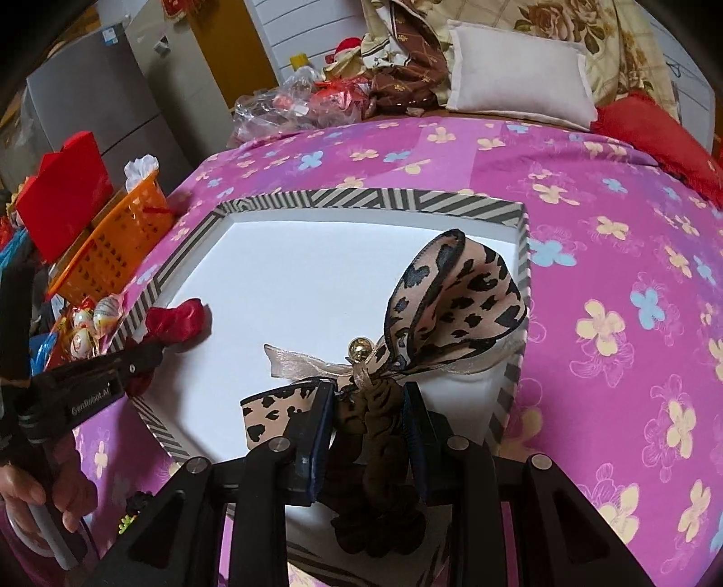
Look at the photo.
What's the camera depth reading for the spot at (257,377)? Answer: 17.2 centimeters
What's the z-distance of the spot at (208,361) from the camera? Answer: 19.1 centimeters
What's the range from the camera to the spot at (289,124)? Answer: 61.6 centimeters
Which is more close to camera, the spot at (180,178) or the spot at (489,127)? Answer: the spot at (489,127)
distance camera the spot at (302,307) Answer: 19.6 centimeters
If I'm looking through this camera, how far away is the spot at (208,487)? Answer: 5.7 centimeters
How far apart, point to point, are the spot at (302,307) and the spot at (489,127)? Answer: 39.5 centimeters
